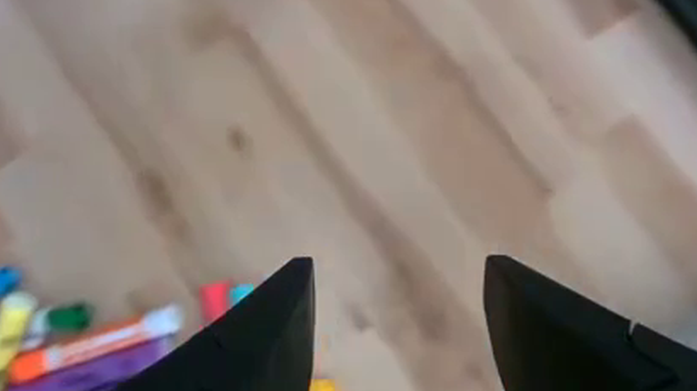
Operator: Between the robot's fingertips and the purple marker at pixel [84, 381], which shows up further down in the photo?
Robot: In the photo, the purple marker at pixel [84, 381] appears further down.
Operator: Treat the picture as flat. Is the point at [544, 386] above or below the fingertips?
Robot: In the picture, the point at [544, 386] is below the fingertips.
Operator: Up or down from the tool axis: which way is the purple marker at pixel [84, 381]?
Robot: You'd move down.
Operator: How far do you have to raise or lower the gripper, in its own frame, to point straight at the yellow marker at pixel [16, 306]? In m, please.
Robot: It's 0.136 m down in the gripper's frame.
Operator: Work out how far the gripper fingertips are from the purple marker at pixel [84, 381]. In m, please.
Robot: 0.333 m away.
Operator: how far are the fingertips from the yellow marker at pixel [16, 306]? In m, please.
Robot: Something like 0.336 m.
